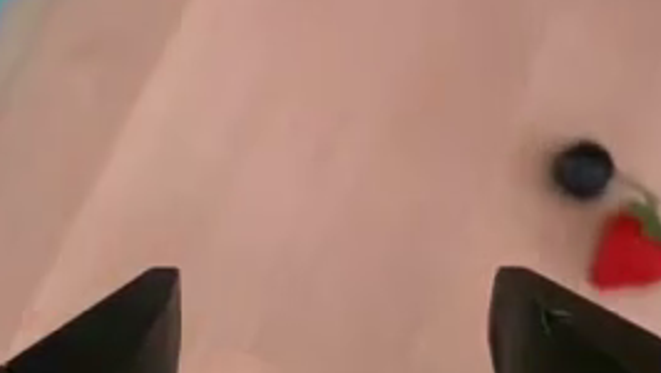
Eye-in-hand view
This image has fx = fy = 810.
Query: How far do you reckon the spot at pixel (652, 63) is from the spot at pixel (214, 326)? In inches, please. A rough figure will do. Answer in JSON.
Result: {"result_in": 9}
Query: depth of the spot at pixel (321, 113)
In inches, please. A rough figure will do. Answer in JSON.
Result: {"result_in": 13}
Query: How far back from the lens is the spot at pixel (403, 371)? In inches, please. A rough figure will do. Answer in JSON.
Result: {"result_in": 13}
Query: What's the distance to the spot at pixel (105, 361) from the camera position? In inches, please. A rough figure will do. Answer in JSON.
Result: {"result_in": 3}
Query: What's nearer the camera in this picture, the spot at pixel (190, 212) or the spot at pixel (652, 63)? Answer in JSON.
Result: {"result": "spot at pixel (190, 212)"}
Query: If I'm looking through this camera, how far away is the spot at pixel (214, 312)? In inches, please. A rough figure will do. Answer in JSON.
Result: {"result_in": 12}
